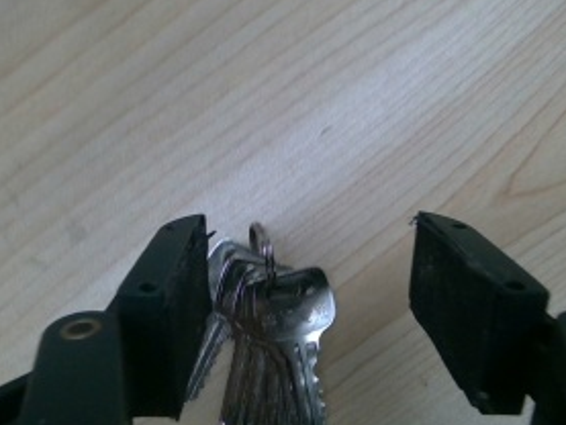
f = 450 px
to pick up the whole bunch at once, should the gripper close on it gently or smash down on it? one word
gently
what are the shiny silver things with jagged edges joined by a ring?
they're a bunch of metal keys on a key ring.
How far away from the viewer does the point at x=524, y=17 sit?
14.2 cm
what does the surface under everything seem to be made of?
light-coloured wood
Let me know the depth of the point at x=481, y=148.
13.8 cm
